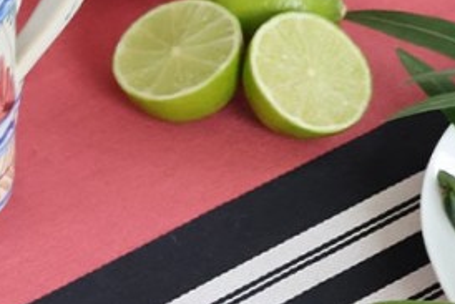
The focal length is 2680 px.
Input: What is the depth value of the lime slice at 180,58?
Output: 97.2 cm.
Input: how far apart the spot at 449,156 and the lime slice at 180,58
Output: 10.9 cm.
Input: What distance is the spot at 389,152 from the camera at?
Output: 97.7 cm.
